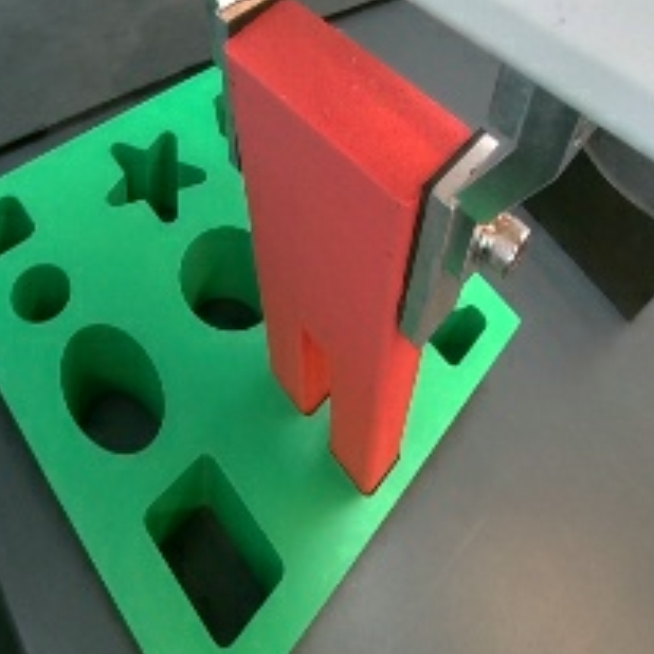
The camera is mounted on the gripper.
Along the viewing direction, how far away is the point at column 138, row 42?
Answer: 36.7 cm.
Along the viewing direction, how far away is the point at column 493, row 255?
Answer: 10.6 cm.
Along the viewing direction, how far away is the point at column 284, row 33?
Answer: 12.9 cm.
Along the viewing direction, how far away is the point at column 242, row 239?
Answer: 28.2 cm.
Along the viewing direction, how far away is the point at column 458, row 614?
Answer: 26.1 cm.
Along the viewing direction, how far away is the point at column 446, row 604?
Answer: 26.2 cm.
